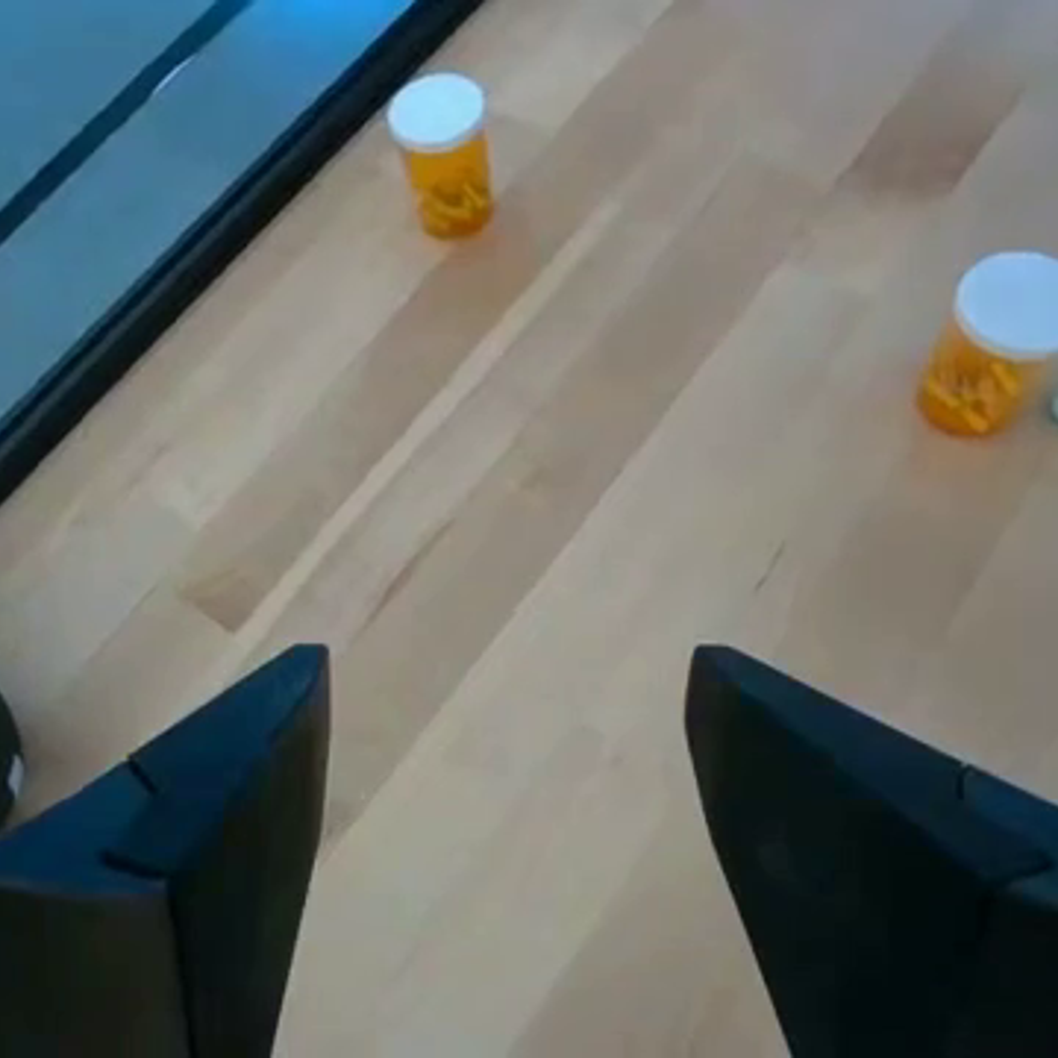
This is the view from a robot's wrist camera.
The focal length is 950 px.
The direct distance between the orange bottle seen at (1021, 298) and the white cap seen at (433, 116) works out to 25.7 cm.
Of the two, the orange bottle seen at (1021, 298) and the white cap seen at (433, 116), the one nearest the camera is the orange bottle.
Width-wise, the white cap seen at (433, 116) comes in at 4.4 cm.
